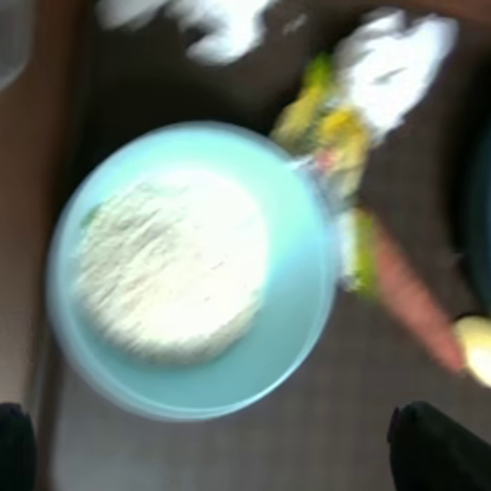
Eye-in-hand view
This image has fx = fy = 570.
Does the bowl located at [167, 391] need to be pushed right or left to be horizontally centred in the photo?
Right.
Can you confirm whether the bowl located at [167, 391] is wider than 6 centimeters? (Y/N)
Y.
